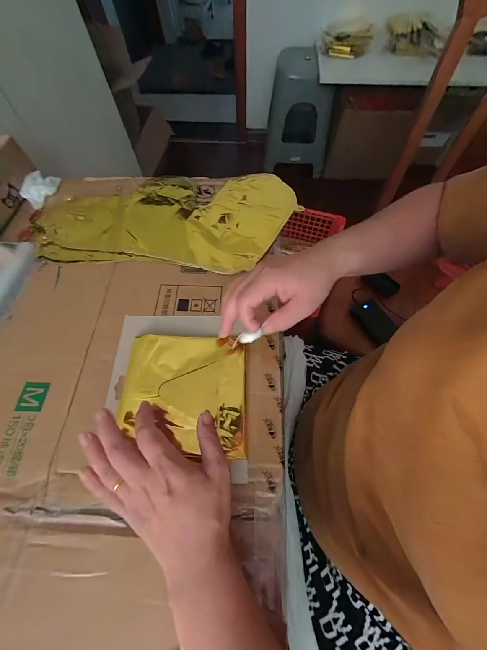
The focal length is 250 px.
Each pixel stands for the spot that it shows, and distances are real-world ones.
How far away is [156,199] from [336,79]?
133.8cm

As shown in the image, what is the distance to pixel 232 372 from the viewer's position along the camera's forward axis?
31.2 cm

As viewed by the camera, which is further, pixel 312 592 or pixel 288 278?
pixel 312 592

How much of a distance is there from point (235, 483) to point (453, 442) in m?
0.196

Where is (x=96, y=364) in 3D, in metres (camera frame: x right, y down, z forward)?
(-0.190, 0.050, 0.324)

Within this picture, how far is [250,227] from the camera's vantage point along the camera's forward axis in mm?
407

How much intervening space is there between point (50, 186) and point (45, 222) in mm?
99

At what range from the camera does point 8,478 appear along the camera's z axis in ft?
0.884

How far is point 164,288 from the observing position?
0.365m

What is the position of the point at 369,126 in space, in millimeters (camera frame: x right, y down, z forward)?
(734, -1164, 1474)

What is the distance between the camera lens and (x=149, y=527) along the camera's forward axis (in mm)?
214

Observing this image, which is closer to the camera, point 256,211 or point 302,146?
point 256,211

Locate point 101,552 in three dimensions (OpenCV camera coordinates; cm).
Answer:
(-13.4, 21.3, 24.4)

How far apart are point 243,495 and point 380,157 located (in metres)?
2.058

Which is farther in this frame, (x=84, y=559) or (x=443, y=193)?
(x=443, y=193)

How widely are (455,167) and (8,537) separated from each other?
1.059m

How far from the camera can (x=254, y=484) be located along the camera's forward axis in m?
0.269

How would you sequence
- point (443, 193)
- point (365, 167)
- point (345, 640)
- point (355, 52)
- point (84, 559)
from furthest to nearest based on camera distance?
1. point (365, 167)
2. point (355, 52)
3. point (345, 640)
4. point (443, 193)
5. point (84, 559)

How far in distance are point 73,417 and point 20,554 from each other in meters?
0.122

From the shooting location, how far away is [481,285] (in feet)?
0.571

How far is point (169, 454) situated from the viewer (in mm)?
228

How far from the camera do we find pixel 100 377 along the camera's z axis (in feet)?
1.041

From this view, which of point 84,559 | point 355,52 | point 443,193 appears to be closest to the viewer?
point 84,559
